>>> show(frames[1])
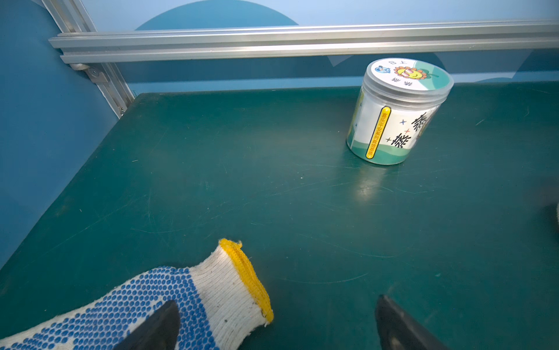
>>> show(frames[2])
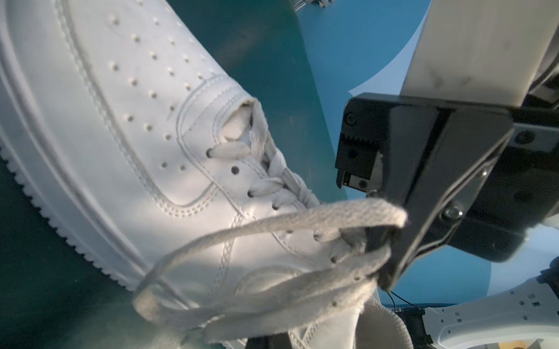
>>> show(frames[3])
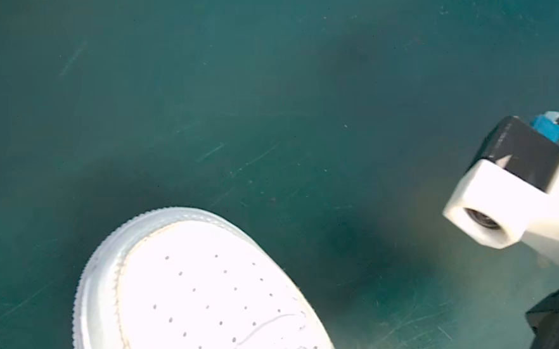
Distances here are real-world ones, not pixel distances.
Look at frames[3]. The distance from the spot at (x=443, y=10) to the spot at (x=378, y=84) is 9.7 centimetres.
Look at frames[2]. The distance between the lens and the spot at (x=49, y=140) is 7.2 centimetres.
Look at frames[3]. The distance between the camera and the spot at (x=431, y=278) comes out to 27.2 centimetres.
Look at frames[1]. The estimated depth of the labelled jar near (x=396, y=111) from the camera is 19.5 centimetres.
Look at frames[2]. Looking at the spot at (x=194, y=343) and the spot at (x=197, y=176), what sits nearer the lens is the spot at (x=197, y=176).
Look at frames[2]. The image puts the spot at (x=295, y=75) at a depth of 44.6 centimetres.
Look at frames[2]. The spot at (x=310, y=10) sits 60.4 centimetres from the camera.
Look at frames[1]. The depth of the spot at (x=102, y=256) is 18.6 centimetres.
